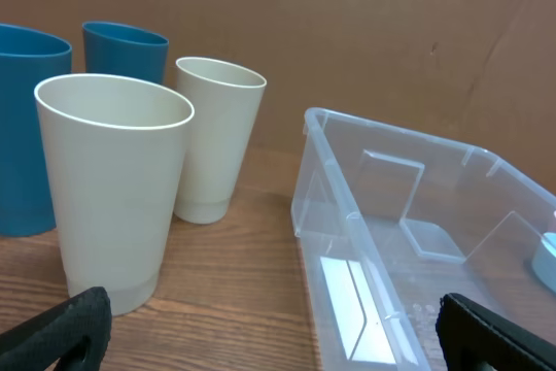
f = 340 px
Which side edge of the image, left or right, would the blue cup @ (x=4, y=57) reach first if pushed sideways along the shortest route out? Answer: left
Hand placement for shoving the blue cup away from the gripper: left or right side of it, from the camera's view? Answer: right
